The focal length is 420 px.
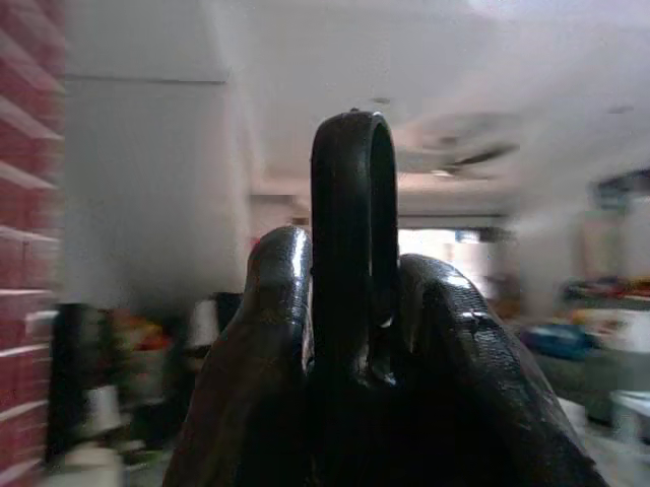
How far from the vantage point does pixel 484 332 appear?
0.07 metres

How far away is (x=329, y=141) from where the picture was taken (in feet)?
0.27

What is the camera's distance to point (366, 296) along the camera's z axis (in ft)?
0.25

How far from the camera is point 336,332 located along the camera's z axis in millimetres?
73

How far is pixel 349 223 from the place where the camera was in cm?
7.8

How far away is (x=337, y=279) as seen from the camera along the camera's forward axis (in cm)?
7.7

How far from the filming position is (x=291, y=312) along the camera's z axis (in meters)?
0.07

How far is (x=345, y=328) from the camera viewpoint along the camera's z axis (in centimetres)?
7.4

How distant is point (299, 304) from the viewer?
0.08m
